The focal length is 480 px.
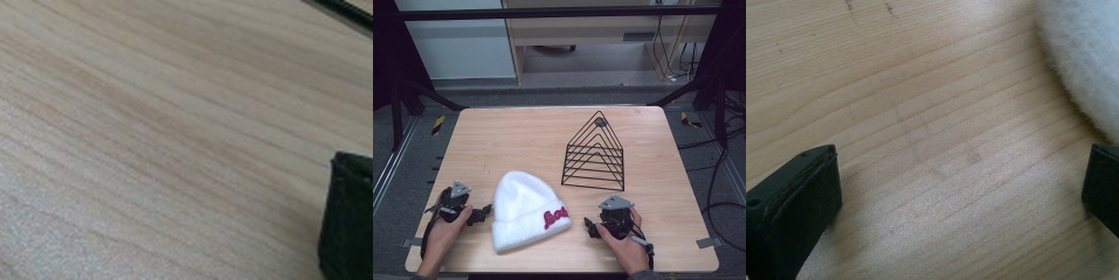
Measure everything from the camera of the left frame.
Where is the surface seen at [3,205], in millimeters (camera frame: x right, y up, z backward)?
(-41, -15, -103)

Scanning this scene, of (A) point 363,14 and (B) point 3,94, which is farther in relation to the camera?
(A) point 363,14

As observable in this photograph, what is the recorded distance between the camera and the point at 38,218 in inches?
4.03

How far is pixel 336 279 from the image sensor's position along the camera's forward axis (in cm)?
10.3

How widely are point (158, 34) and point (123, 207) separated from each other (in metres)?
0.052

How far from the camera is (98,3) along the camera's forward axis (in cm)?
13.6

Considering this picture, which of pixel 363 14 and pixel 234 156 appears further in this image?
pixel 363 14

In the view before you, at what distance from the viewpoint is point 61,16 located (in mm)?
132

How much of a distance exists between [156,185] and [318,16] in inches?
2.77

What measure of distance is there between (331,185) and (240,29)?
64 millimetres

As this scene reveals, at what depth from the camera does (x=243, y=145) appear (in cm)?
11.9

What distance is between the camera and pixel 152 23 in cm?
13.5

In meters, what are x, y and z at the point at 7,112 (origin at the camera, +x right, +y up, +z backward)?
(-0.044, 0.007, -0.114)

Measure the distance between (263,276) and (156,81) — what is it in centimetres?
5.4

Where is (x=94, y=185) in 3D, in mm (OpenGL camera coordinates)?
(-21, -10, -108)

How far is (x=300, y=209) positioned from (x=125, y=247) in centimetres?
4.0

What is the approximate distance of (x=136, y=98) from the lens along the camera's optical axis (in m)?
0.122

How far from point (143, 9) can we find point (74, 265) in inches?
2.93

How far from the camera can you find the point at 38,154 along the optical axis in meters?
0.110

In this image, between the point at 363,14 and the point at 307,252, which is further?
the point at 363,14

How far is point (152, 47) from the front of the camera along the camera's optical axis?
131 millimetres
